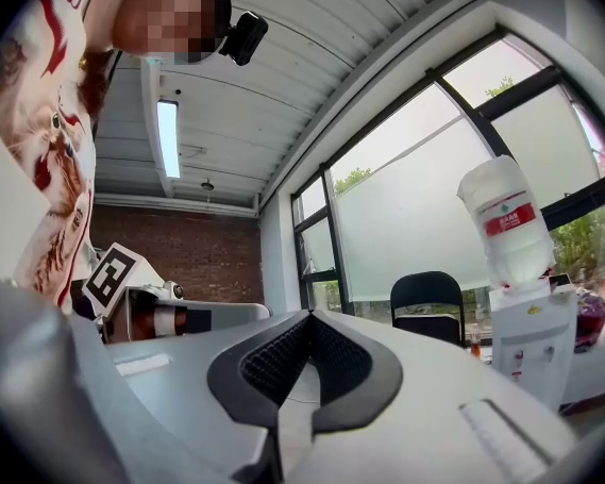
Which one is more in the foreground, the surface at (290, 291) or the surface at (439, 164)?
The surface at (439, 164)

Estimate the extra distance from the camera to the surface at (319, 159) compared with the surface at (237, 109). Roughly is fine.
About 2 feet

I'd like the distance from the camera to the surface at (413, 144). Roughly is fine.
About 4 feet

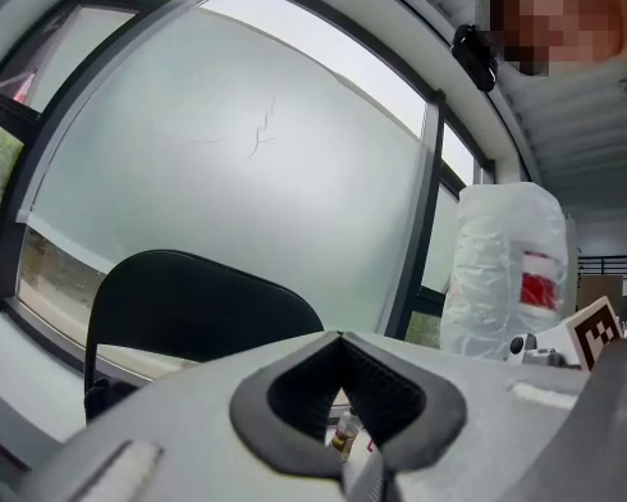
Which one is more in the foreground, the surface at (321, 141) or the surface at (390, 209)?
The surface at (321, 141)

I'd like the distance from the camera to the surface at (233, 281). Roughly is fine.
About 1 foot

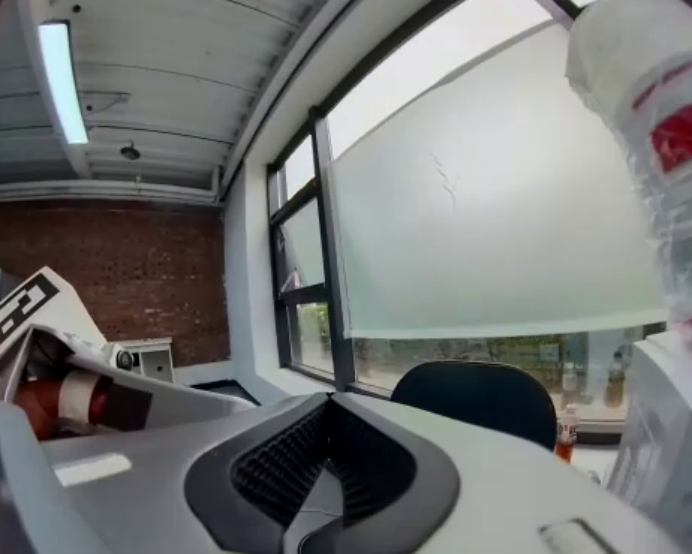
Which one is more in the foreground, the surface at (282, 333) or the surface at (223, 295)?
The surface at (282, 333)

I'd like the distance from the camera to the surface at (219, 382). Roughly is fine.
About 8 feet

